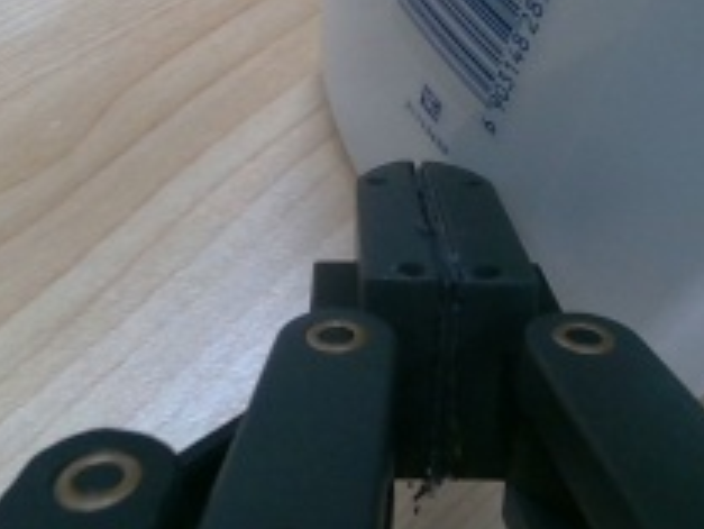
Prompt: How far into the scene is the point at (x=500, y=321), counting from the camera? No need to be exact.
Response: approximately 3in

Prompt: Guess how far the point at (x=412, y=466) is from the lens. No need to be exact.
Response: approximately 3in

Prompt: distance from the point at (x=544, y=392) to the point at (x=160, y=281)? No need to be exact.
Response: approximately 3in

